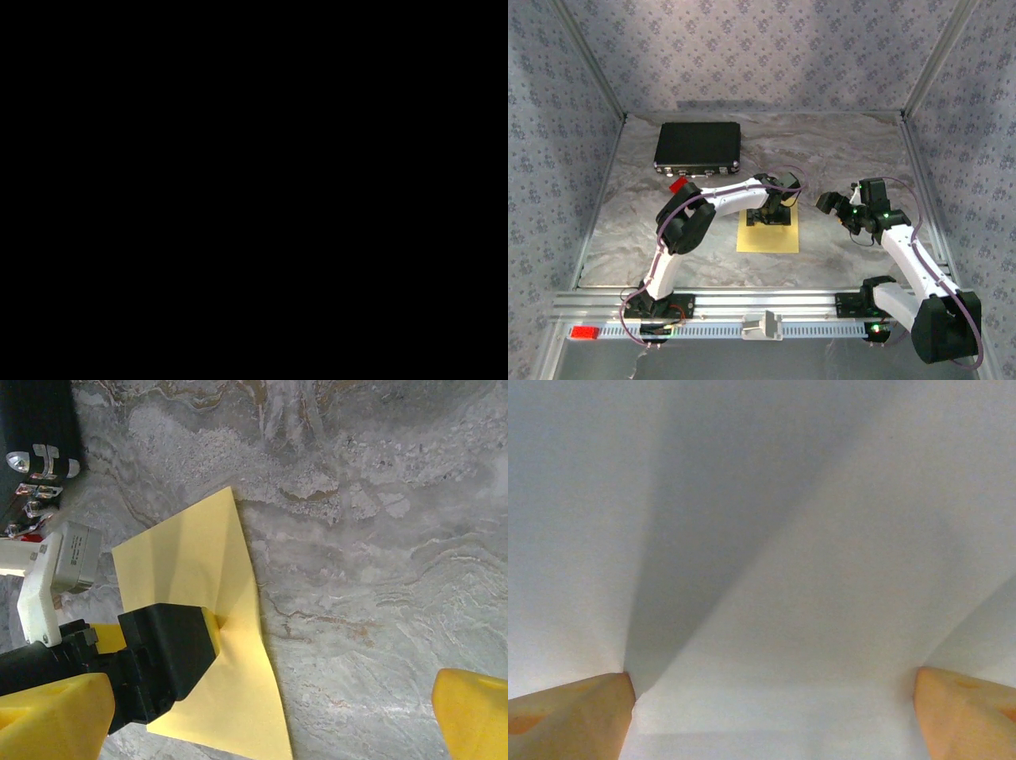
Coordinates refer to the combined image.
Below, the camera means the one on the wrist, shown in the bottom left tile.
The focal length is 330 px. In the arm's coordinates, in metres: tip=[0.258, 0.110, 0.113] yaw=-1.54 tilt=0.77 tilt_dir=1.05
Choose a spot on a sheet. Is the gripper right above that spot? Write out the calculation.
Sheet: at (193, 555)
Where the gripper would land: (394, 619)
Gap right in the picture ≈ -0.160 m
Gap up in the picture ≈ 0.032 m
Picture right, in the arm's axes = (cos(yaw), sin(yaw)) = (cos(-1.54), sin(-1.54)) = (0.031, -1.000)
Picture up, in the arm's axes = (-sin(yaw), cos(yaw)) = (1.000, 0.031)
Move = gap right · picture right + gap up · picture up = -0.160 · (0.031, -1.000) + 0.032 · (1.000, 0.031) = (0.027, 0.161) m
Target = tip + move = (0.258, 0.110) + (0.027, 0.161) = (0.285, 0.271) m
Length of the move = √(0.027² + 0.161²) = 0.163 m
Lined up (within 0.02 m)? 0.163 ≥ 0.02, so no
